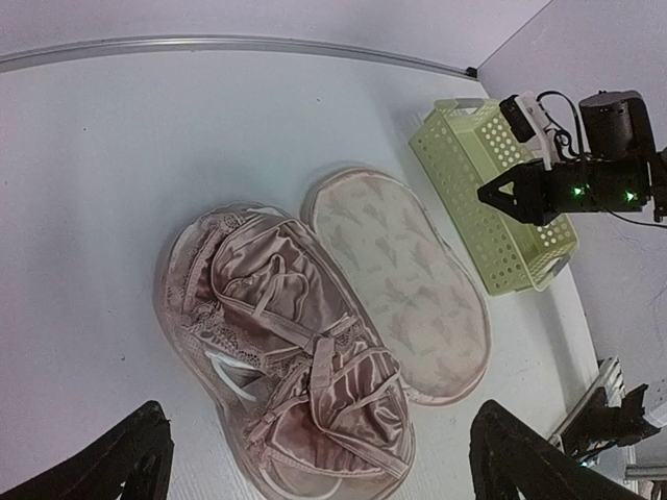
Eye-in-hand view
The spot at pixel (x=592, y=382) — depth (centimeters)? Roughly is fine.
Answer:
roughly 53 centimeters
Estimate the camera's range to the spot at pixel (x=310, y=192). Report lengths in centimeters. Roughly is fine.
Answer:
roughly 41 centimeters
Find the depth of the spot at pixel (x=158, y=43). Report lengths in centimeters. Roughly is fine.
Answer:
roughly 40 centimeters
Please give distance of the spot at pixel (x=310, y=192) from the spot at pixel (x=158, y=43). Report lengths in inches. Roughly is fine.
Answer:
roughly 12 inches
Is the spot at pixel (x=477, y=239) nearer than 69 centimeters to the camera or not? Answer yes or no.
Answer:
yes
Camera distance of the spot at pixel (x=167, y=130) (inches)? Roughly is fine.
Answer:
roughly 14 inches
